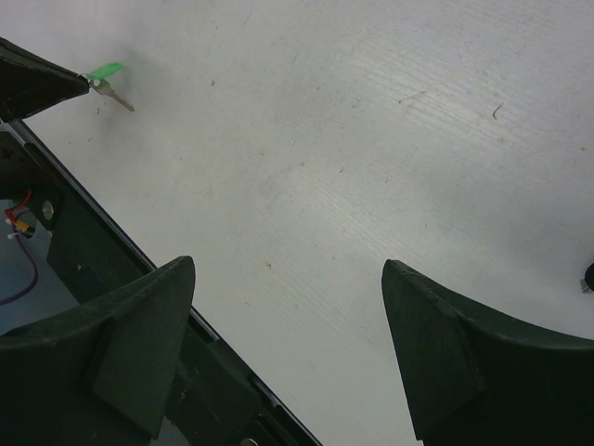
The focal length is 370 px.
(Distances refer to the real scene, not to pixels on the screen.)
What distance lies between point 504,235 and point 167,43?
37.6cm

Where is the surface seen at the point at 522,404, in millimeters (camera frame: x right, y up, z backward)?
(38, -31, -61)

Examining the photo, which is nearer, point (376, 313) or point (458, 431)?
point (458, 431)

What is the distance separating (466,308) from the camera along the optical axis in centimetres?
9.2

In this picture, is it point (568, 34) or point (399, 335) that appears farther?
point (568, 34)

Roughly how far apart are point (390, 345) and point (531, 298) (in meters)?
0.109

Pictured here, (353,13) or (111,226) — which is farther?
(111,226)

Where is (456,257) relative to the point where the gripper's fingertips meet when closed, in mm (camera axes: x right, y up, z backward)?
(120, -7, -114)

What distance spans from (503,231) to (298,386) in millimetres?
227

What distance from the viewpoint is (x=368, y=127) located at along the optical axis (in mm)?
288

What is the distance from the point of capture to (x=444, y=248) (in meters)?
0.267

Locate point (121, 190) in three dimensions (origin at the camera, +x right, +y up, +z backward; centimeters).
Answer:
(-22.0, 4.0, -45.9)

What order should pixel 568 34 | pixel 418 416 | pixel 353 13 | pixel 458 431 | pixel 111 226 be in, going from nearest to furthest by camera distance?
pixel 458 431
pixel 418 416
pixel 568 34
pixel 353 13
pixel 111 226

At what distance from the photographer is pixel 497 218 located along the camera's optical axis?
0.247 meters

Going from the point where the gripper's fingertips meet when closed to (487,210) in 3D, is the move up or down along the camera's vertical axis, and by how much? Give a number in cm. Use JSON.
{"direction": "up", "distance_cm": 2.7}

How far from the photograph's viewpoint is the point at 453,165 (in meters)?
0.259

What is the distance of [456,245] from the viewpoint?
0.263 m

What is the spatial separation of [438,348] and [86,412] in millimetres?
81

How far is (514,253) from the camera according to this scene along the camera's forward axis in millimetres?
244

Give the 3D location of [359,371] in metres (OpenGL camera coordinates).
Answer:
(0.055, -0.128, -0.311)

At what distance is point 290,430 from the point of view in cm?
35.8

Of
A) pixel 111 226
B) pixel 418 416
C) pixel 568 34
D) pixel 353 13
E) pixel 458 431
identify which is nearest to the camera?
pixel 458 431

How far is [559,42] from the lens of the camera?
8.71 inches

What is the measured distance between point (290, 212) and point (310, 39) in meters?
0.148

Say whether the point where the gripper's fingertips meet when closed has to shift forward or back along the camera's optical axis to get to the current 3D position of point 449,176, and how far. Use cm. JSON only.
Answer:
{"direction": "forward", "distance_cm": 11.1}

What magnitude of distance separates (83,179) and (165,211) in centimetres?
17.2

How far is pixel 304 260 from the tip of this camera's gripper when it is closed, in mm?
181
